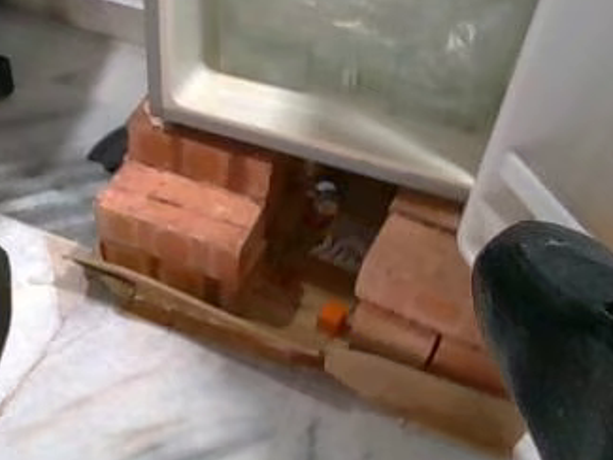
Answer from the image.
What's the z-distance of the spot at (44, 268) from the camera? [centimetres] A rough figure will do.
102
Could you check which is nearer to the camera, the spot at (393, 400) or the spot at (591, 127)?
spot at (591, 127)
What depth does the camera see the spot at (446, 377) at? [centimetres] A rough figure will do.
88
